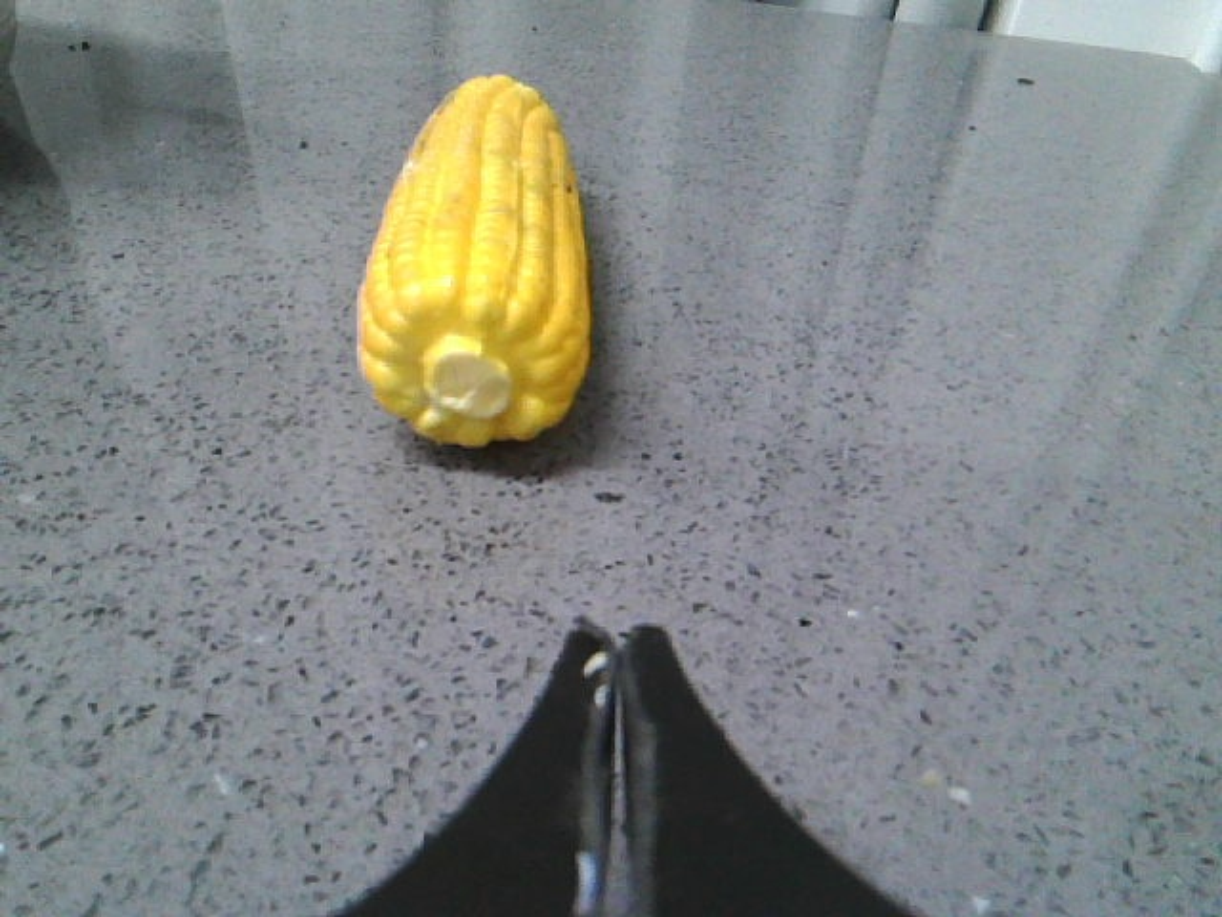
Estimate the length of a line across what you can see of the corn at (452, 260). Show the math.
True size ~ 4.8 cm
Endpoints: (369, 260), (585, 260)
Size in the image = 585 - 369 = 216 px
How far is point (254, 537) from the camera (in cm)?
18.5
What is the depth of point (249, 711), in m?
0.155
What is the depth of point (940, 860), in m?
0.146
